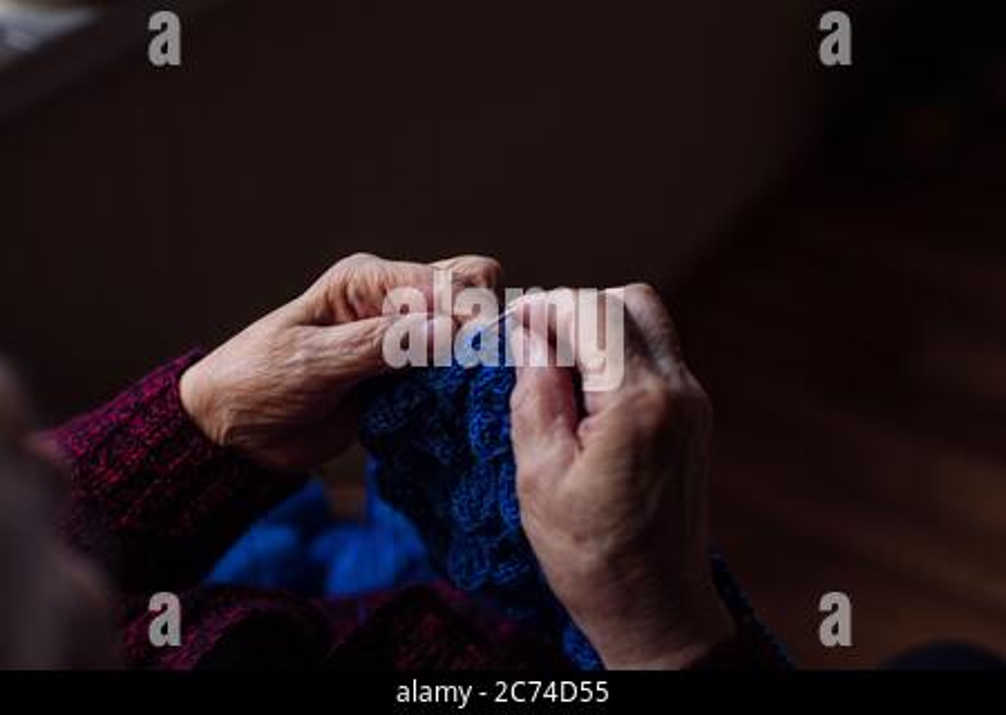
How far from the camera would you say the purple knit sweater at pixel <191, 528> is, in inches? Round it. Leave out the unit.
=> 33
